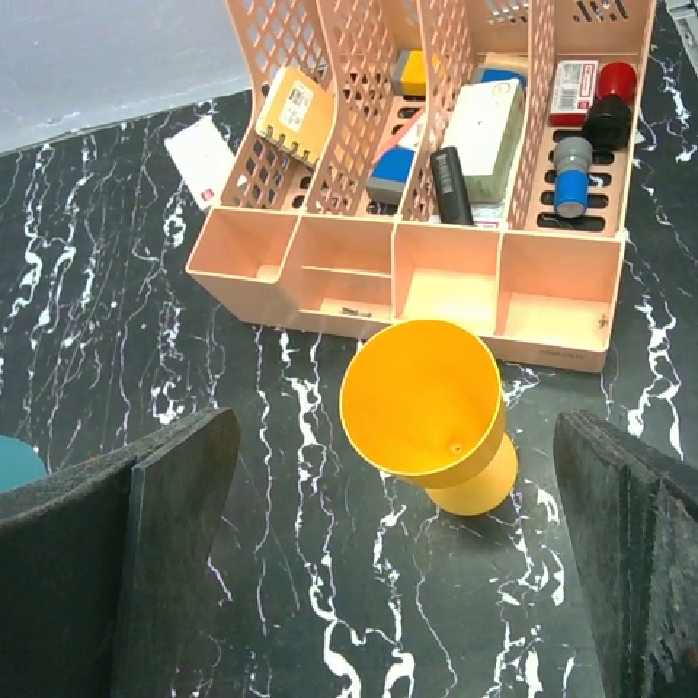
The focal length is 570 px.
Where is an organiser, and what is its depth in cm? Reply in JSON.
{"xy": [295, 250], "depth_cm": 44.2}
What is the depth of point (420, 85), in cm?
56.5
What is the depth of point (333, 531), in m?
0.433
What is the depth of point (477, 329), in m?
0.453
